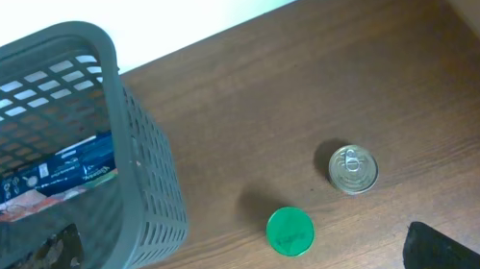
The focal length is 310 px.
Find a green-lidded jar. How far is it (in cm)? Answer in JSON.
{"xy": [290, 232], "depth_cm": 42.6}
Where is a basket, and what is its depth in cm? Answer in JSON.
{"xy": [37, 95], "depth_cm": 43.5}
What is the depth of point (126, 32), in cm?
58.3
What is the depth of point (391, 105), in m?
0.551
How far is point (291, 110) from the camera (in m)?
0.580
